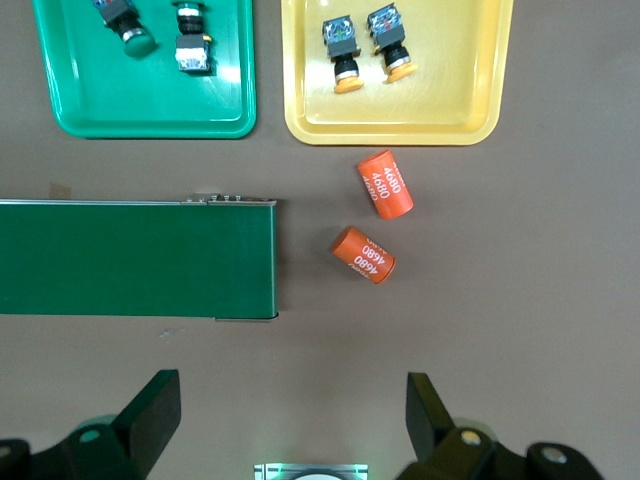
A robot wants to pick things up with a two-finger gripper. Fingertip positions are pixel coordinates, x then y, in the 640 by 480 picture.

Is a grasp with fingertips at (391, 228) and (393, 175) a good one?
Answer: No

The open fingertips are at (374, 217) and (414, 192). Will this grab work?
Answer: Yes

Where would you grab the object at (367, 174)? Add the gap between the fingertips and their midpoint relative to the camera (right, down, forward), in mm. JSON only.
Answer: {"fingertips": [[361, 195], [406, 173]], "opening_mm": 66, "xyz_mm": [81, -76, 515]}

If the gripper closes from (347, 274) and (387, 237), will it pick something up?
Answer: Yes

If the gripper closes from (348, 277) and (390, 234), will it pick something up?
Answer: Yes

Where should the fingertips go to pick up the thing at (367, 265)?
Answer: [[348, 269], [377, 234]]

